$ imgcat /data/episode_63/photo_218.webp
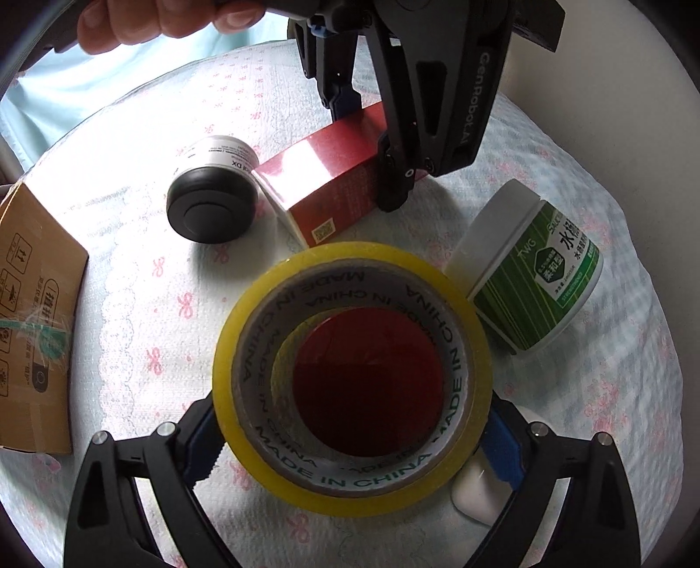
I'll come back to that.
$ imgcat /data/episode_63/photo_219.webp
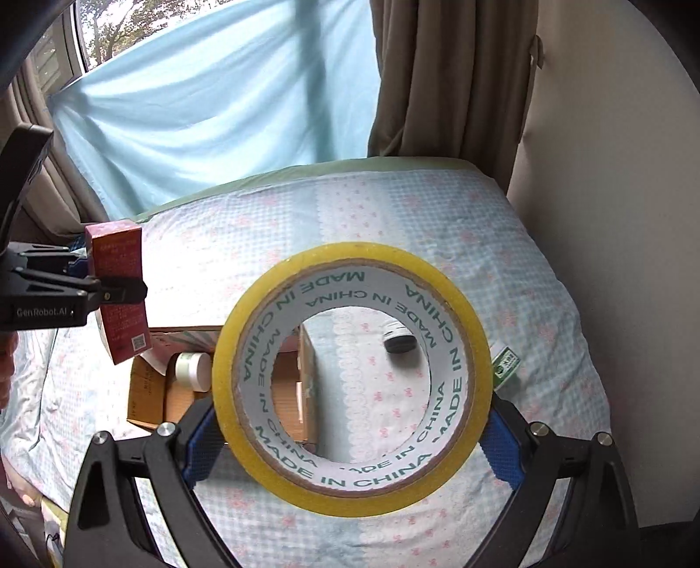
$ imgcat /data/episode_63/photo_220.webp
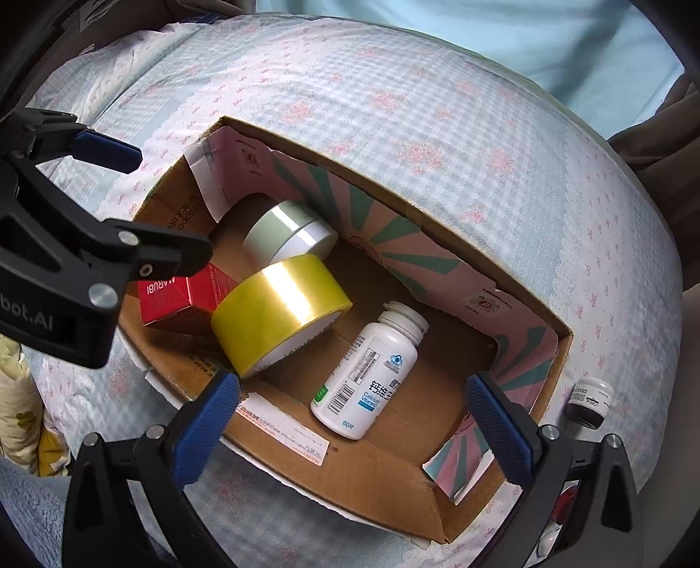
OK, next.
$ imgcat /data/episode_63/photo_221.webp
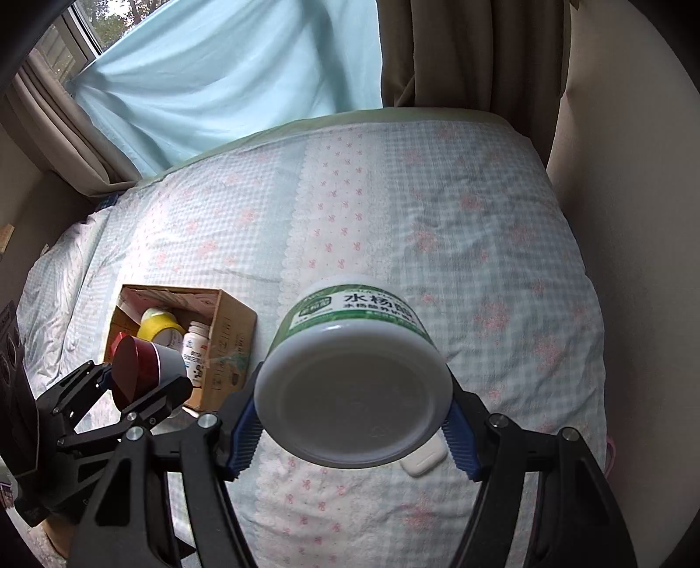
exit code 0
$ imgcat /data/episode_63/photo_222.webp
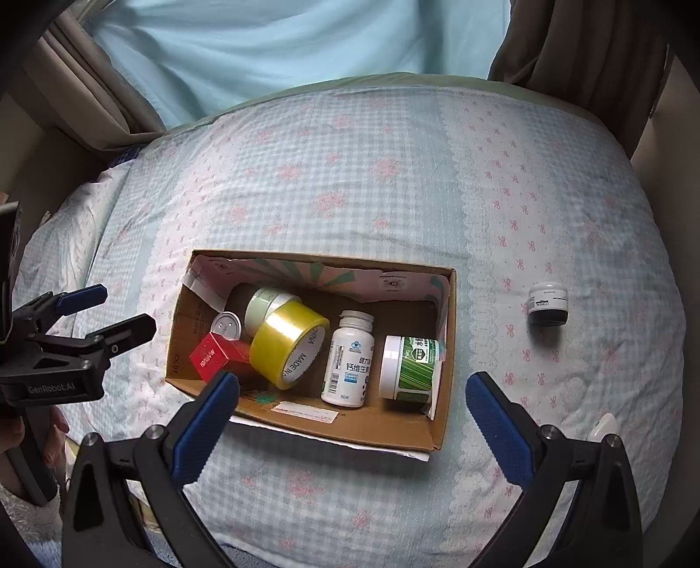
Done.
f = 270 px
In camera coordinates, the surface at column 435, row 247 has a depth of 0.338 m.
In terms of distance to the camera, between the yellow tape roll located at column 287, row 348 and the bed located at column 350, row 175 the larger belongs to the bed.
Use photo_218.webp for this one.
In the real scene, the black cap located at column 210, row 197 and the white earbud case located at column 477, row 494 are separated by 0.184 m, point to point.
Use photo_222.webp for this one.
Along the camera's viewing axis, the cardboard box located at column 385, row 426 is 0.238 m out.
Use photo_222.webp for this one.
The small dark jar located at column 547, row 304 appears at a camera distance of 0.248 m.
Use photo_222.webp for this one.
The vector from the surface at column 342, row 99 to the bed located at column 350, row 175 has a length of 0.242 m.
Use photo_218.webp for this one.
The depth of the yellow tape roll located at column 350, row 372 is 0.086 m.
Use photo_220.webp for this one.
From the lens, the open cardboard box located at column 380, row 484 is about 0.149 m away.
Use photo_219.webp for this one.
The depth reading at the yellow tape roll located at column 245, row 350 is 0.086 m.
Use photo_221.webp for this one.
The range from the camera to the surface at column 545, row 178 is 0.415 m.
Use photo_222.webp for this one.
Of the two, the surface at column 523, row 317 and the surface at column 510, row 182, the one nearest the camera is the surface at column 523, row 317.
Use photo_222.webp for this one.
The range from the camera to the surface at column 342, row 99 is 0.463 m.
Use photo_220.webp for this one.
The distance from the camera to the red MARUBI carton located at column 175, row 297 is 0.128 m.
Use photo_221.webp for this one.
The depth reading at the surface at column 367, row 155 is 0.502 m.
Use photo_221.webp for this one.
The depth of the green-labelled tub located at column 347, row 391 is 0.079 m.
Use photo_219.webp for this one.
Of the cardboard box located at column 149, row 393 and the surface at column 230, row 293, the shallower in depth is the cardboard box located at column 149, row 393.
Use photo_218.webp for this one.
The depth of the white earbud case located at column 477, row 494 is 0.082 m.
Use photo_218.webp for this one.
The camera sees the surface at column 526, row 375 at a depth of 0.114 m.
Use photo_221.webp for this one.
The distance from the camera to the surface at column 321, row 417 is 0.084 m.
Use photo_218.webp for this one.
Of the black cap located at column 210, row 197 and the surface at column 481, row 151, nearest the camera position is the black cap located at column 210, row 197.
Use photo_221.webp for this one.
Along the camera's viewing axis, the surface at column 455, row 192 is 0.421 m out.
